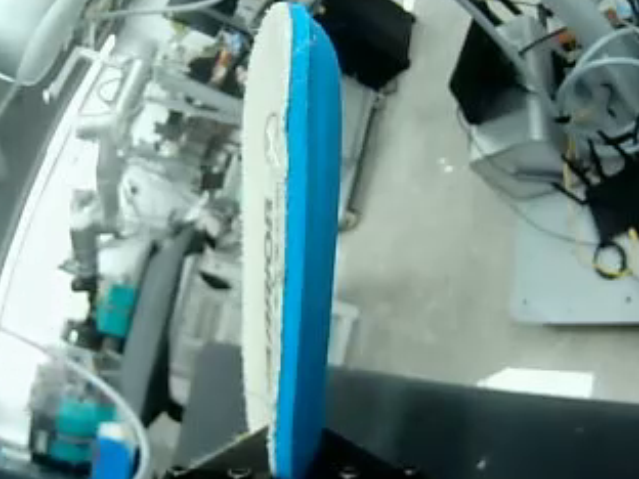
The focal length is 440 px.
Give me the range from the camera to the spot at pixel <15, 113>. Give it in feet.
13.7

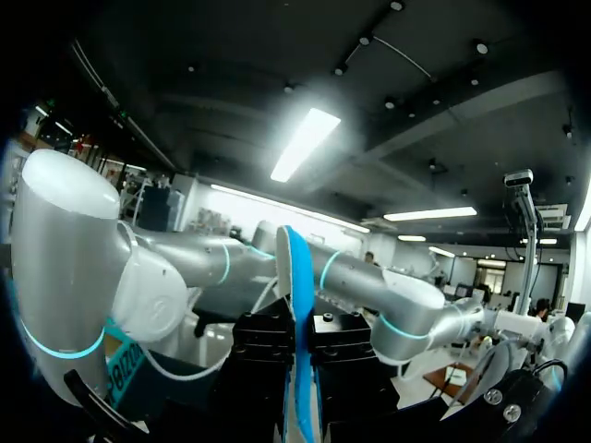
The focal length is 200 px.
Give me the range from the camera to the spot at pixel <355, 87>. Give it in feet.
5.8

